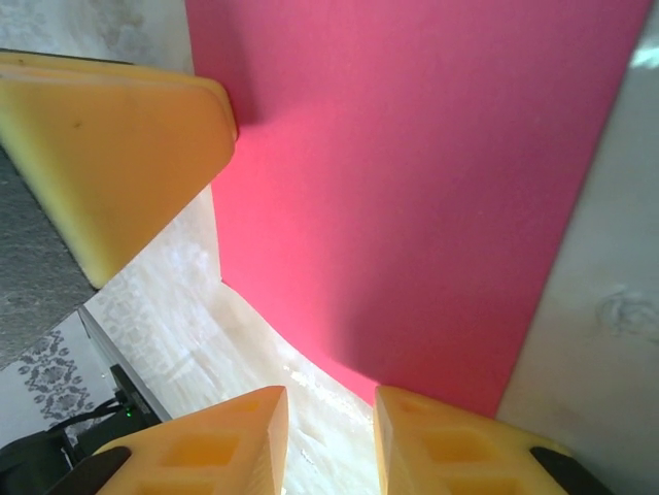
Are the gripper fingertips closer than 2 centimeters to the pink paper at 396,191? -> Nope.
